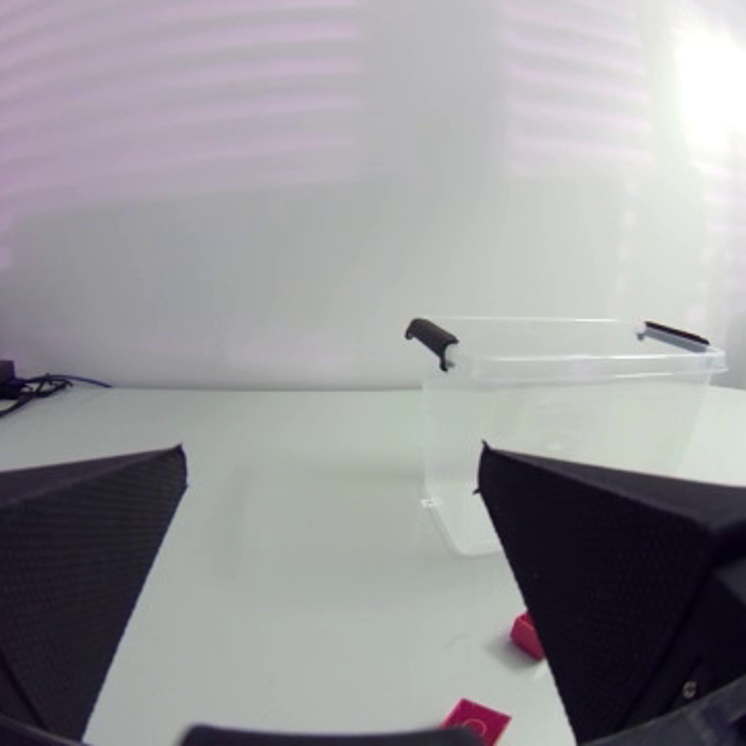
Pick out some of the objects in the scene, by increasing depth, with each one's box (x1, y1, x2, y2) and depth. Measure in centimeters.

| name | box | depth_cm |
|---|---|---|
| red object | [443, 698, 510, 746] | 17.3 |
| red object | [510, 611, 545, 661] | 24.1 |
| clear plastic box | [406, 317, 725, 555] | 31.1 |

